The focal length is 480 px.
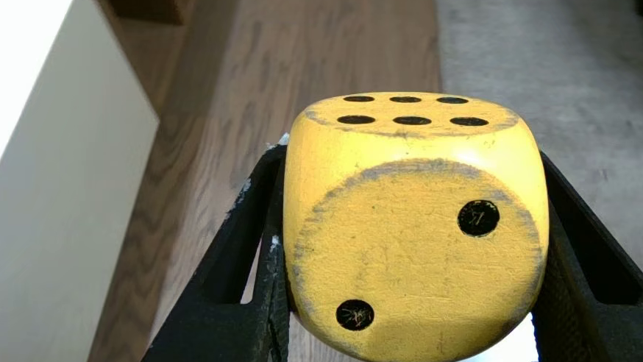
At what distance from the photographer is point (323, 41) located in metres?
0.97

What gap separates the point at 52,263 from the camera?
20.51 inches

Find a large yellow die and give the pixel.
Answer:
(413, 229)

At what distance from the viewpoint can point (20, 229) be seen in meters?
0.46

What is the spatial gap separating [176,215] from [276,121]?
241 mm

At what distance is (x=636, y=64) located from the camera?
3.204ft

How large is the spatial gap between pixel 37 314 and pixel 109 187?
0.570 ft

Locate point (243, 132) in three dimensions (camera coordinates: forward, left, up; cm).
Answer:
(88.6, 14.1, 8.7)

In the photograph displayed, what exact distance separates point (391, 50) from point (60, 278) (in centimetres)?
70.5

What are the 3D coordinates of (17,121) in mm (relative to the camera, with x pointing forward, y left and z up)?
(431, 259, 51)

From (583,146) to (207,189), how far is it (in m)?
0.71

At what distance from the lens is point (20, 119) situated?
43.4cm

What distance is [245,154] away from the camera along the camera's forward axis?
86.7cm

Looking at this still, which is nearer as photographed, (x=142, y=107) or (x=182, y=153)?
(x=142, y=107)

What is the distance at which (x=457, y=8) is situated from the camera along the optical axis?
102.0 centimetres

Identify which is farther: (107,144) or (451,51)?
(451,51)

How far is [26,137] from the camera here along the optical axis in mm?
447

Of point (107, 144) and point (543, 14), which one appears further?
point (543, 14)
